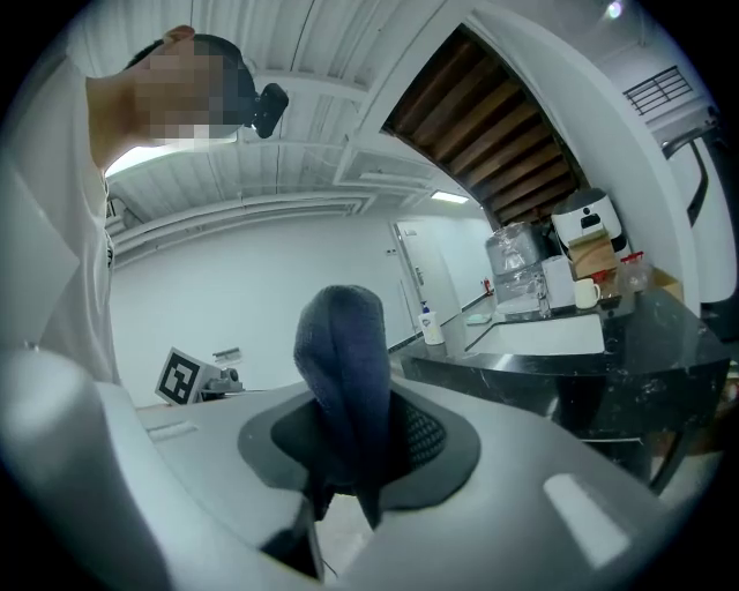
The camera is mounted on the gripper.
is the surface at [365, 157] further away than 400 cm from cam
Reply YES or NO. NO.
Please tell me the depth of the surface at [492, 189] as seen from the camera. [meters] 1.691 m.
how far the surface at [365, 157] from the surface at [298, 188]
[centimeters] 97.6 cm.
